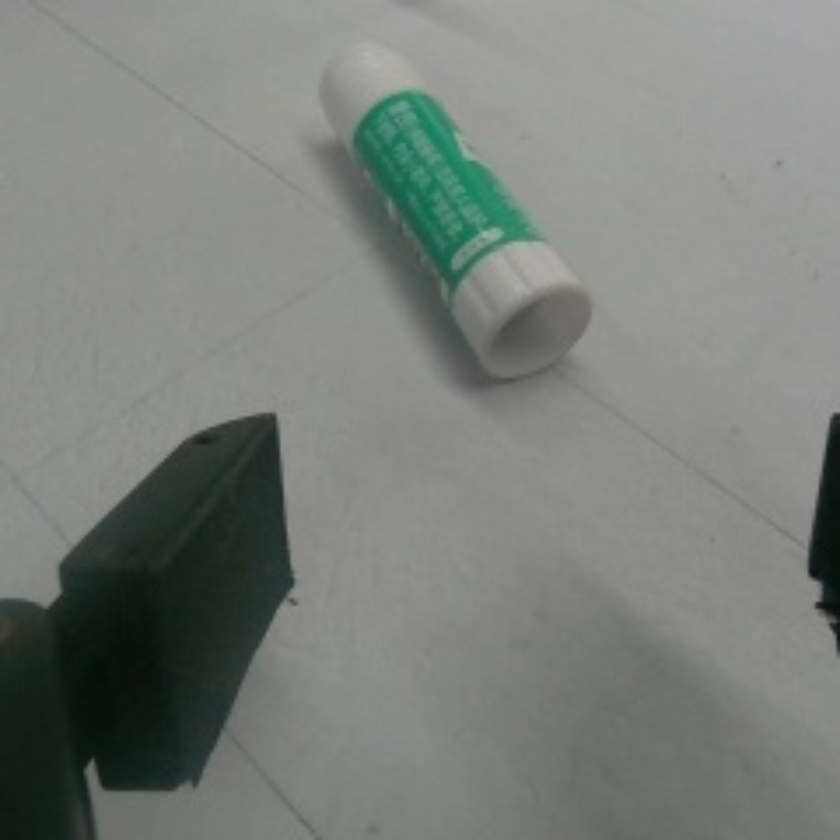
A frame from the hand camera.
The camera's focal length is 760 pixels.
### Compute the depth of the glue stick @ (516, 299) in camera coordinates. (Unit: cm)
14.5 centimeters.

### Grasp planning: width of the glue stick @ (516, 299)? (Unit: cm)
2.2 centimeters.

